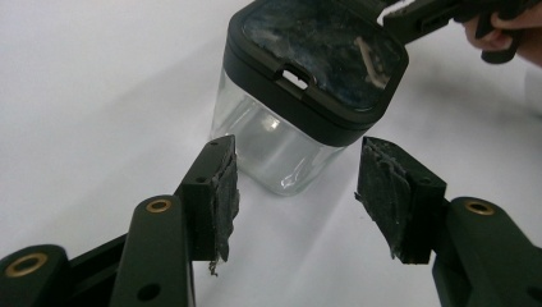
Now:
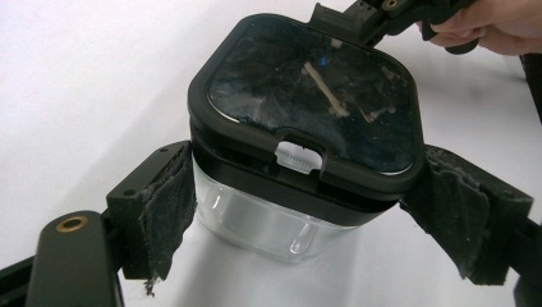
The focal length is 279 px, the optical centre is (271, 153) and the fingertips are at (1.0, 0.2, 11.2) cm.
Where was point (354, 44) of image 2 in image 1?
[370, 20]
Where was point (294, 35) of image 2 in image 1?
[323, 1]
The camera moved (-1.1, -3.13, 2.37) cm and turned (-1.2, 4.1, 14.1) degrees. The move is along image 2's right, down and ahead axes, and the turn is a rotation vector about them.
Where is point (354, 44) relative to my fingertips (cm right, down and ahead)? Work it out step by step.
In image 1: (370, 20)
Lens distortion: small
Without the rotation = (370, 20) rotated by (1.2, -4.1, -14.1) degrees = (314, -2)
Parallax in y = -2 - 44 = -46 px
Pixels from centre = -2 - 153 = -155 px
Depth = (focal length * move down - pixels from centre * move ahead) / parallax = (279 * (-3.13) - (-155) * 2.37) / (-46) = (-873.27 - (-367.35)) / (-46) = -505.92 / (-46) = 11.0 cm
Right of the camera = (x - centre x) * depth / focal length = (354 - 271) * 11.0 / 279 = 3.3 cm
Down from the camera = (y - centre y) * depth / focal length = (44 - 153) * 11.0 / 279 = -4.3 cm
Offset = (right, down, depth) - fingertips = (3.3, -4.3, 11.0) - (1.0, 0.2, 11.2) = (2.3, -4.5, -0.2) cm
Is that point where the fingertips would close? no
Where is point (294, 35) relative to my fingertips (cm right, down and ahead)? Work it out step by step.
In image 1: (323, 1)
Lens distortion: small
Without the rotation = (323, 1) rotated by (1.2, -4.1, -14.1) degrees = (264, -11)
Parallax in y = -11 - 35 = -46 px
Pixels from centre = -11 - 153 = -164 px
Depth = (focal length * move down - pixels from centre * move ahead) / parallax = (279 * (-3.13) - (-164) * 2.37) / (-46) = (-873.27 - (-388.68)) / (-46) = -484.59 / (-46) = 10.5 cm
Right of the camera = (x - centre x) * depth / focal length = (294 - 271) * 10.5 / 279 = 0.9 cm
Down from the camera = (y - centre y) * depth / focal length = (35 - 153) * 10.5 / 279 = -4.4 cm
Offset = (right, down, depth) - fingertips = (0.9, -4.4, 10.5) - (1.0, 0.2, 11.2) = (-0.1, -4.6, -0.7) cm
Is that point where the fingertips would close? no
